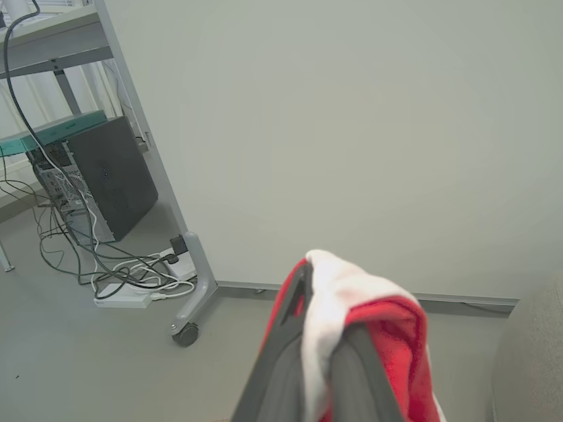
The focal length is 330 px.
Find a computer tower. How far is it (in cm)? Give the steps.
Position in the image: (97, 155)
Opposite edges: (76, 133), (119, 240)
Apparent span = sqrt((119 - 76)^2 + (240 - 133)^2) = 115 px
Physical span: about 47.3 cm
Depth = focal length * physical span / apparent span = 330 * 47.3 / 115 = 135.7 cm
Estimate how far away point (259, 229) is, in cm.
82.4
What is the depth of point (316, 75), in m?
0.599
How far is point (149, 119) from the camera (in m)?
0.734
